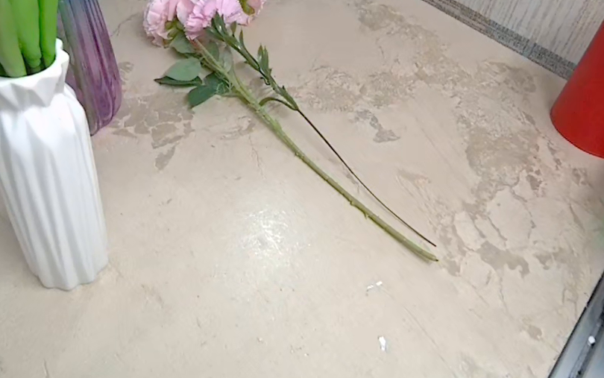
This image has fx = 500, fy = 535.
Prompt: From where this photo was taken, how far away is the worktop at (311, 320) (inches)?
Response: I'd say 16.0in.

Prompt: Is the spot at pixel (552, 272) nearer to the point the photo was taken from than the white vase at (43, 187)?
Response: no

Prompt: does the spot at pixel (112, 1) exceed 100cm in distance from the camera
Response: no

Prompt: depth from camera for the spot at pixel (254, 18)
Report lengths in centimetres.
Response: 70.2cm.

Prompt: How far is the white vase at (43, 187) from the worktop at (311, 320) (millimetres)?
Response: I'd say 216mm.

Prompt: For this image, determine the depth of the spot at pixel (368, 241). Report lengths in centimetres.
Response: Depth: 46.9cm.

